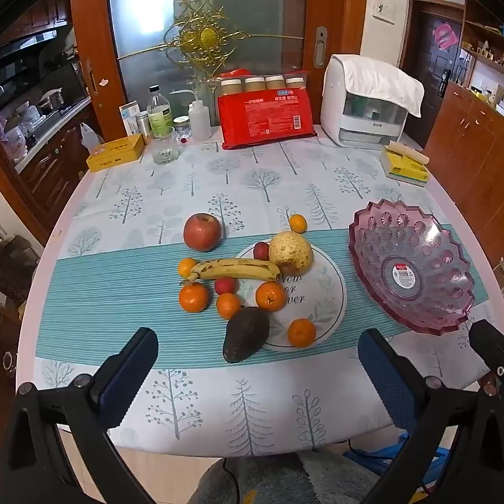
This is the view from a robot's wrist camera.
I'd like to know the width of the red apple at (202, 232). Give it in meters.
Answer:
Something like 0.068 meters.
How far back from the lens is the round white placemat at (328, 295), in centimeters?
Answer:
Depth: 37.3 centimeters.
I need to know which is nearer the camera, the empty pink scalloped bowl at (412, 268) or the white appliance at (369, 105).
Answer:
Pretty sure it's the empty pink scalloped bowl.
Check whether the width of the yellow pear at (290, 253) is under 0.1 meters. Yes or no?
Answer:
yes
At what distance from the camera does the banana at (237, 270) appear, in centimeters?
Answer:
Estimated at 36.5 centimeters.
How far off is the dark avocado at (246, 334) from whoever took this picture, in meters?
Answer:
0.286 meters.
